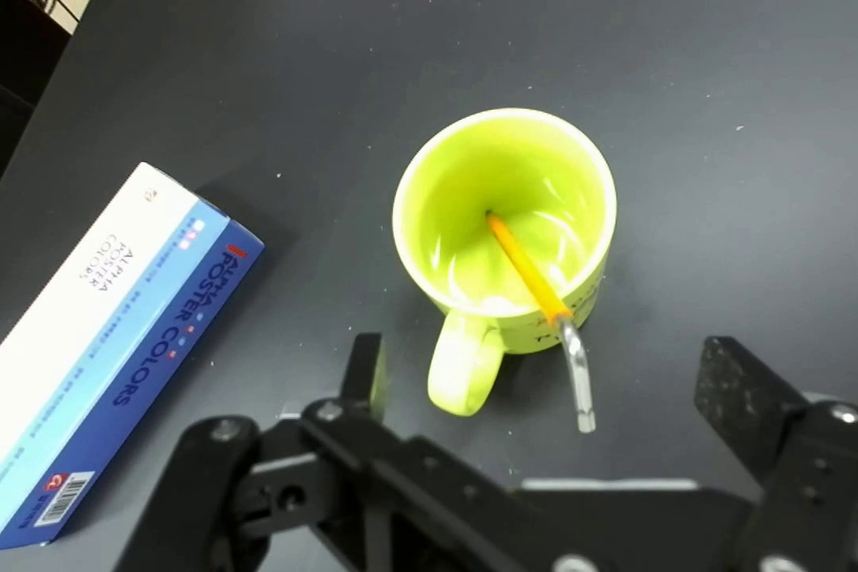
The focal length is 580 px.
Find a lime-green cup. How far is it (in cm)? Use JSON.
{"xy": [508, 163], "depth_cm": 25.9}
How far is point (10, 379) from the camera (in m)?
0.306
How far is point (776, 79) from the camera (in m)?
0.311
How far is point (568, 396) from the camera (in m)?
0.289
